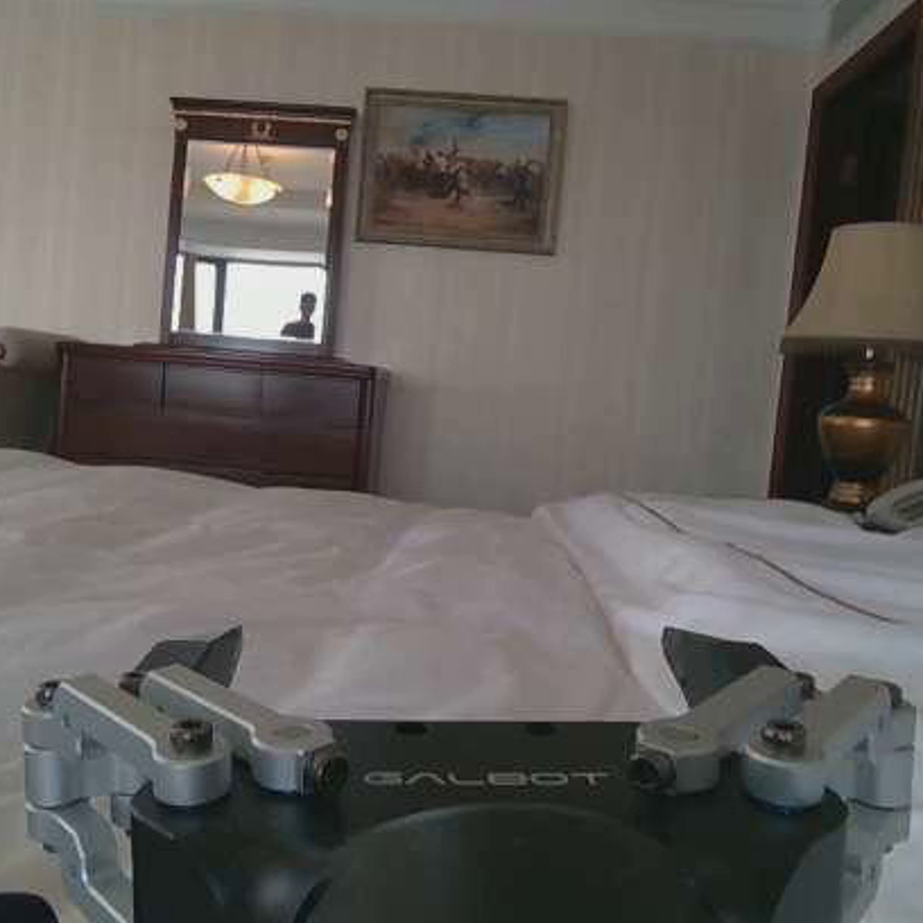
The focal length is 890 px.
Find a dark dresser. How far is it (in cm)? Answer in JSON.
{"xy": [249, 417], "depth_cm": 312.2}
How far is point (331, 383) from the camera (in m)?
3.095
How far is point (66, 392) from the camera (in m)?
3.162
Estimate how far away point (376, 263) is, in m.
3.540
